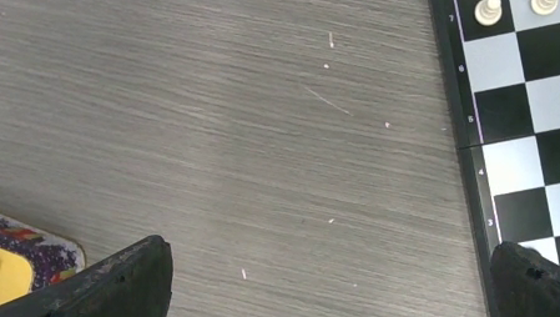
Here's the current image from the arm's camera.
How far away does the spot at pixel (x=250, y=4) sit from the point where this was shot? [millimetres]
Answer: About 369 millimetres
Quick one: depth of the spot at pixel (x=553, y=78)? [millimetres]
Answer: About 313 millimetres
If I'm looking through this camera, how far away is the spot at pixel (x=282, y=48)? [millimetres]
Answer: About 364 millimetres
What's the depth to the spot at pixel (x=92, y=204)? [millimetres]
Answer: About 389 millimetres
From where this photo was taken, how far away is the spot at pixel (x=213, y=301)? [millimetres]
Answer: About 370 millimetres
What depth does the camera see the spot at pixel (x=4, y=84) at? [millimetres]
Answer: About 405 millimetres
Depth to the spot at pixel (x=332, y=140), please. [millimetres]
Answer: About 356 millimetres
